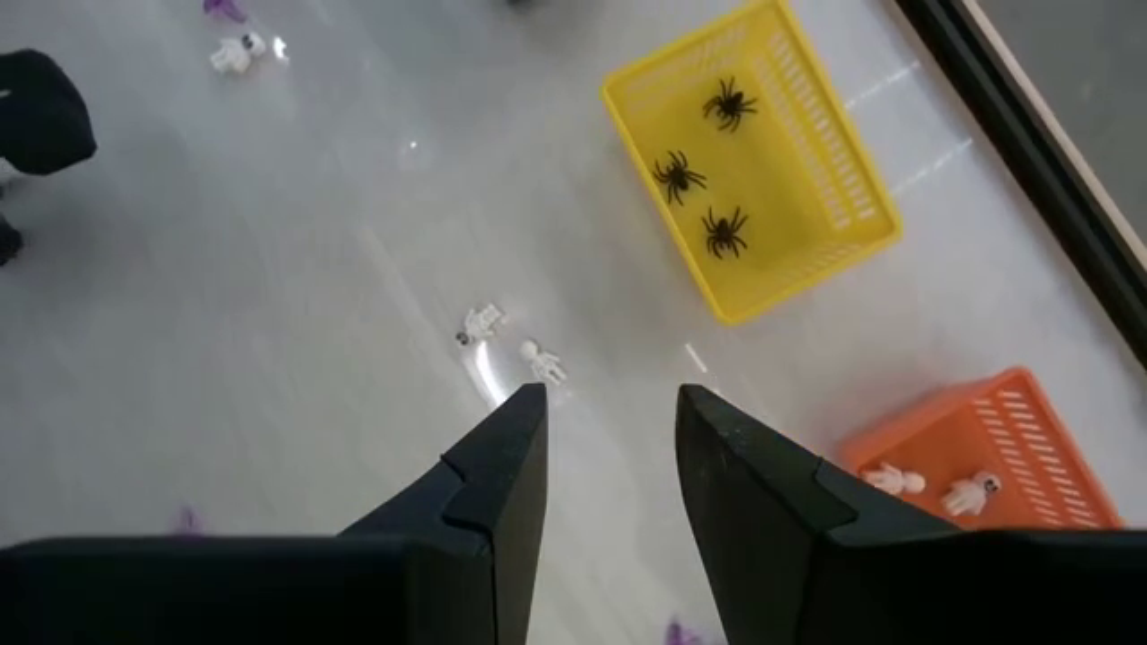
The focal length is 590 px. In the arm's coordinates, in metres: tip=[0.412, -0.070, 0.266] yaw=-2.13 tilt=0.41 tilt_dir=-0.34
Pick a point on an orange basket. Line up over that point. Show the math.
Orange basket: pixel (1004, 470)
Going straight down, the gripper lands at: (624, 367)
Offset right in the picture ≈ 0.236 m
Offset up in the picture ≈ -0.062 m
Picture right, in the arm's axes = (cos(yaw), sin(yaw)) = (cos(-2.13), sin(-2.13)) = (-0.531, -0.848)
Picture up, in the arm's axes = (-sin(yaw), cos(yaw)) = (0.848, -0.531)
Move = offset right · picture right + offset up · picture up = 0.236 · (-0.531, -0.848) + (-0.062) · (0.848, -0.531) = (-0.178, -0.167) m
Target = tip + move = (0.412, -0.070) + (-0.178, -0.167) = (0.234, -0.237) m
Length of the move = √((-0.178)² + (-0.167)²) = 0.244 m
Lined up to begin with (within 0.02 m)? 0.244 ≥ 0.02, so no
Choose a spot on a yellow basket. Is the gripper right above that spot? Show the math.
Yellow basket: pixel (810, 214)
Going straight down, the gripper lands at: (624, 367)
Offset right in the picture ≈ 0.116 m
Offset up in the picture ≈ 0.096 m
Picture right, in the arm's axes = (cos(yaw), sin(yaw)) = (cos(-2.13), sin(-2.13)) = (-0.531, -0.848)
Picture up, in the arm's axes = (-sin(yaw), cos(yaw)) = (0.848, -0.531)
Move = offset right · picture right + offset up · picture up = 0.116 · (-0.531, -0.848) + 0.096 · (0.848, -0.531) = (0.020, -0.149) m
Target = tip + move = (0.412, -0.070) + (0.020, -0.149) = (0.432, -0.219) m
Length of the move = √(0.020² + (-0.149)²) = 0.150 m
Lined up (within 0.02 m)? 0.150 ≥ 0.02, so no
